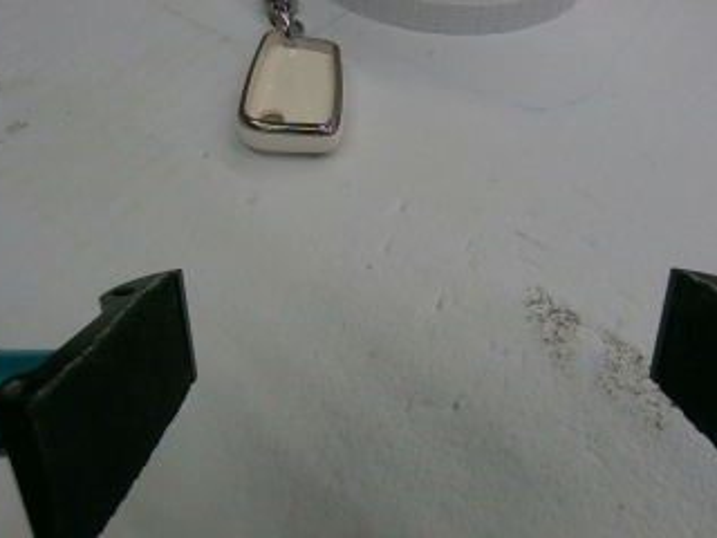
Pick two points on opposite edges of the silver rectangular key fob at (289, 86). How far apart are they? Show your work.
Physical size ≈ 3.8 cm
Opposite edges: (245, 84), (341, 90)
Size in pixels = √((341 - 245)² + (90 - 84)²) = 96 px
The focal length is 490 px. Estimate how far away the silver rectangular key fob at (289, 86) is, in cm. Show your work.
Distance from the camera = focal length × physical size / size in pixels = 490 × 3.8 / 96 = 19.4 cm
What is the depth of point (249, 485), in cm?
12.7
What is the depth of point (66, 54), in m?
0.226
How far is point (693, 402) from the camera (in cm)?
8.8
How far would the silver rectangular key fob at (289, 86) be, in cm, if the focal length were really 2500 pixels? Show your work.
Distance from the camera = focal length × physical size / size in pixels = 2500 × 3.8 / 96 = 99.0 cm
